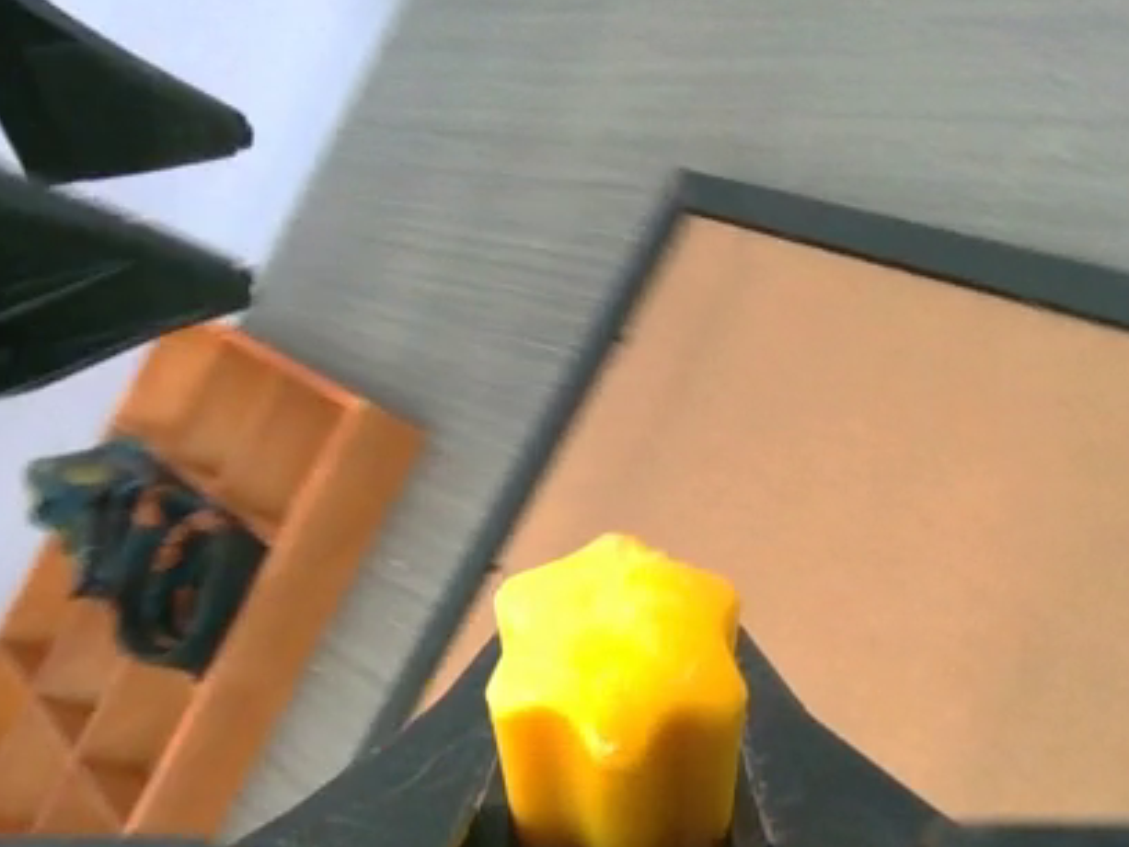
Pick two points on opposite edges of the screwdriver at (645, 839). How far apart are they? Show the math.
Actual size: about 1.7 cm
Edges: (514, 829), (723, 846)
Size in pixels = sqrt((723 - 514)^2 + (846 - 829)^2) = 210 px
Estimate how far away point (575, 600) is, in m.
0.09
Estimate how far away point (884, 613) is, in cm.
42.8
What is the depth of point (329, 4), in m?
0.91
